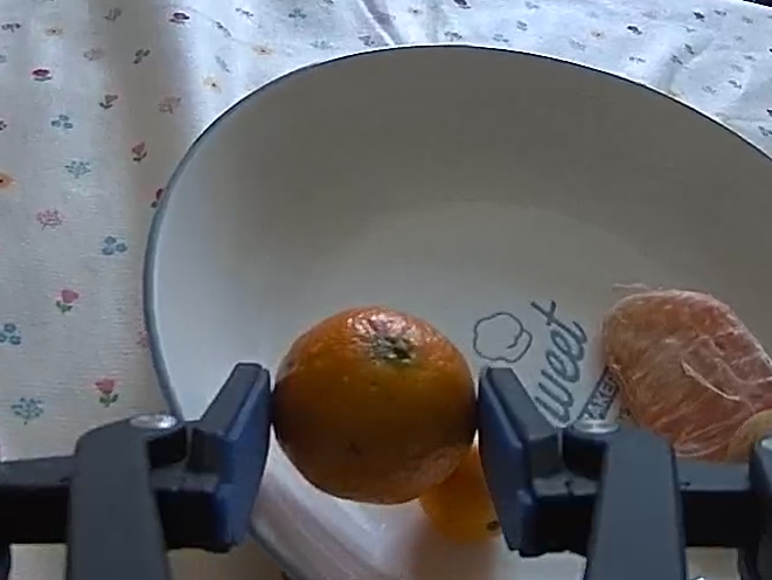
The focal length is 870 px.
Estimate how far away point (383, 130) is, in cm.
25.8
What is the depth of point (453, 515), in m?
0.174
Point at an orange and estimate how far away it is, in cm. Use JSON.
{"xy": [371, 401], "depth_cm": 14.0}
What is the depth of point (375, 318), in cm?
15.0
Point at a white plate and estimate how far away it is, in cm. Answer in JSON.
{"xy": [494, 195], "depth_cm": 26.6}
